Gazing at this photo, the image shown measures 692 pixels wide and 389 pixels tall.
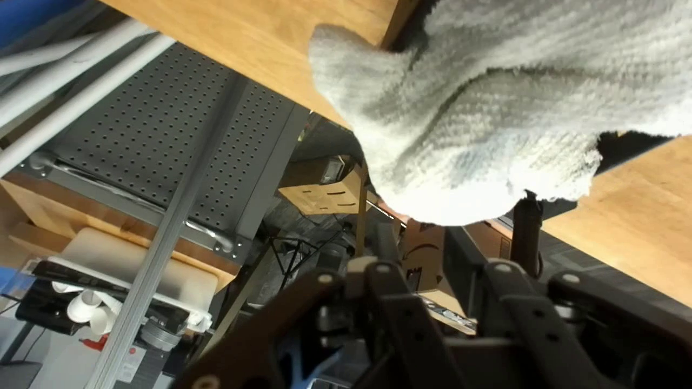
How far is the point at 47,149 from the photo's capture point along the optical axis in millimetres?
814

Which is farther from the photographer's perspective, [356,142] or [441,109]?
[356,142]

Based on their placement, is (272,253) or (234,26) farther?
(272,253)

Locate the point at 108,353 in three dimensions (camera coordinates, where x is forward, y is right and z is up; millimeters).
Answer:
(714, -430, -282)

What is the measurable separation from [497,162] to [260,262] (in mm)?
3067

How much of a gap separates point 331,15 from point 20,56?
0.81m

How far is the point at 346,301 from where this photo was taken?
118 mm

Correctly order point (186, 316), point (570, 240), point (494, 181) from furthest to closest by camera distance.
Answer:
point (186, 316) > point (570, 240) > point (494, 181)

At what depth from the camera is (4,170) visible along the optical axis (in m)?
0.73

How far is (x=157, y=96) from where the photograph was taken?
967 millimetres

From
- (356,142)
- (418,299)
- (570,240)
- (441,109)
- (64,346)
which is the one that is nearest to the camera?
(418,299)

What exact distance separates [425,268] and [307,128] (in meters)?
1.08

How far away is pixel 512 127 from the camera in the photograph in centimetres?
16.0

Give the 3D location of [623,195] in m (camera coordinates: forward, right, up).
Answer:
(0.420, 0.291, 0.002)

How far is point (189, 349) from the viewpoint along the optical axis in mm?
3073

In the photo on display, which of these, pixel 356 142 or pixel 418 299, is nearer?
pixel 418 299

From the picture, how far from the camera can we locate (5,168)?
2.415ft

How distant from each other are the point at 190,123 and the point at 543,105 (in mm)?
963

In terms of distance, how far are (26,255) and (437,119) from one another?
1.29 m

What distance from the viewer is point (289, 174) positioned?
2.21 metres

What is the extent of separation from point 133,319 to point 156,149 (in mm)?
385

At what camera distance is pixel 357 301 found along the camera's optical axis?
118 millimetres

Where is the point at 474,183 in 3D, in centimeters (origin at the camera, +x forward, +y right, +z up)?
(19.4, 6.2, 0.7)
